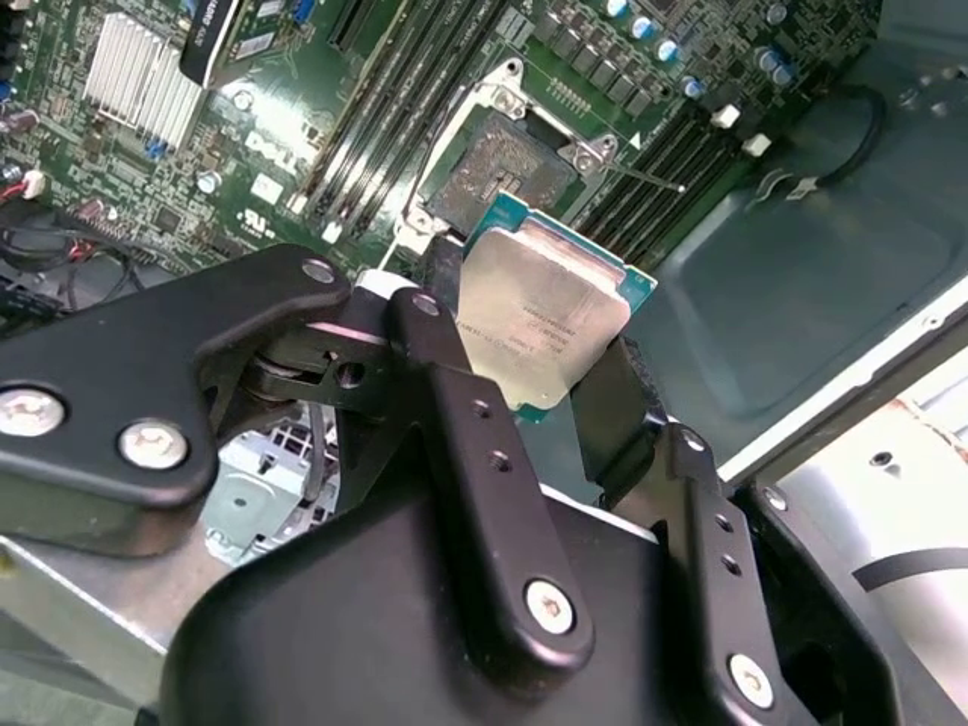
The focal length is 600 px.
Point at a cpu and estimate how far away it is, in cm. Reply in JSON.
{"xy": [543, 316], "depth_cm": 14.8}
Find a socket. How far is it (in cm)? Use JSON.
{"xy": [499, 165], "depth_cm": 28.6}
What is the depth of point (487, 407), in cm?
8.9
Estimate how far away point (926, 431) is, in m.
0.384
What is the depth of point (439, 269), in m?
0.132
